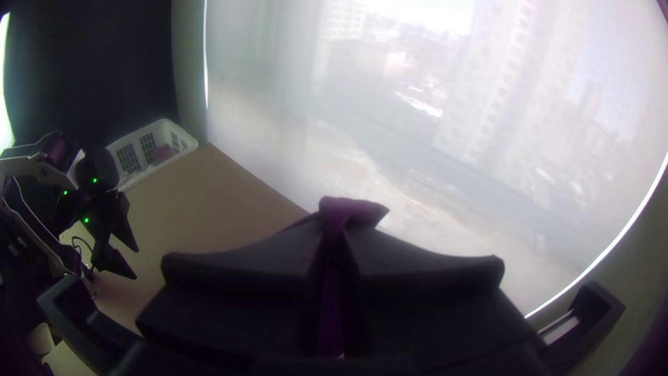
how far away is pixel (192, 102) from pixel (473, 207)
(in m) Roughly is fine. Answer in JSON.
Answer: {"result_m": 1.58}
What's the depth of pixel (417, 19) in this frame in m? Roughly is fine. Answer in JSON.
Answer: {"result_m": 0.49}
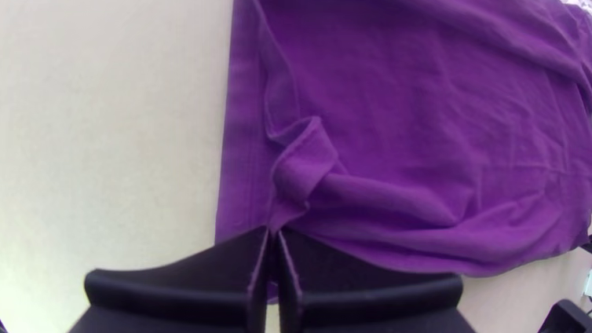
how far away is pixel (130, 141) from pixel (54, 132)
(in m) Roughly is fine. Answer in JSON.
Answer: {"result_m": 0.06}
What's the depth of pixel (54, 132) in this frame in m? Roughly is fine. Answer in JSON.
Answer: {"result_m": 0.11}
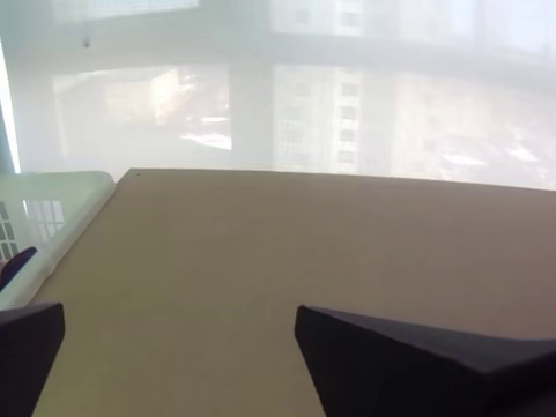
how far away is pixel (449, 72) from pixel (387, 203)
(in m) Roughly is fine. Answer in JSON.
Answer: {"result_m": 0.38}
What's the depth of pixel (387, 203) in this frame in m? Roughly is fine. Answer in JSON.
Answer: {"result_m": 0.50}
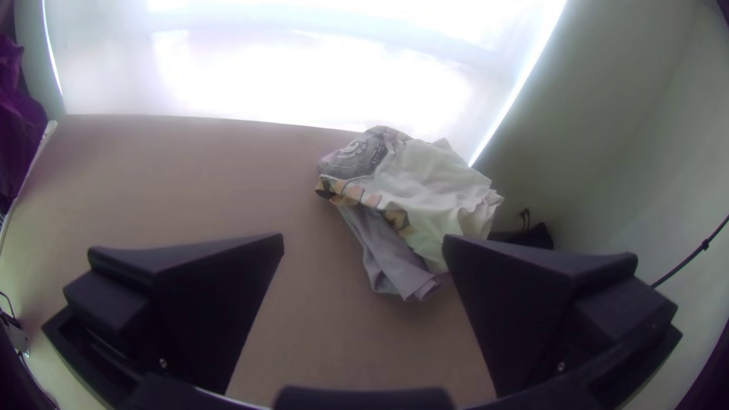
how far away is pixel (456, 169) from pixel (451, 241)
(in m) Roughly is fine. Answer in JSON.
Answer: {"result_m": 0.34}
What's the depth of pixel (462, 84) in this frame in m? Roughly is fine. Answer in JSON.
Answer: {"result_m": 0.70}
